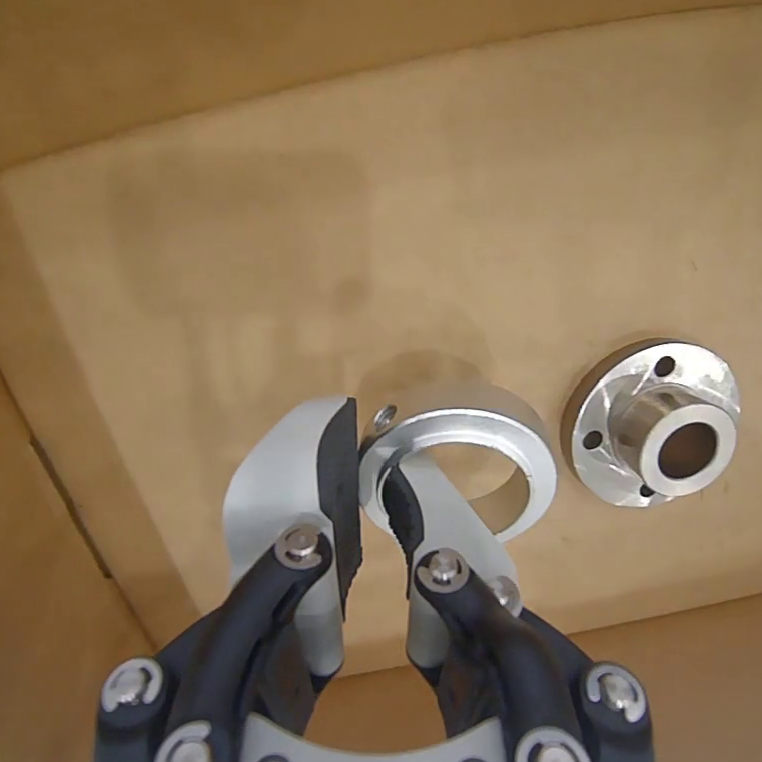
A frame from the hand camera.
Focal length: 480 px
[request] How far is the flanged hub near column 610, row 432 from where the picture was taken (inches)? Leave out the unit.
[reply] 5.8
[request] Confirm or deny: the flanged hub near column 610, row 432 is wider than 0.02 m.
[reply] Yep
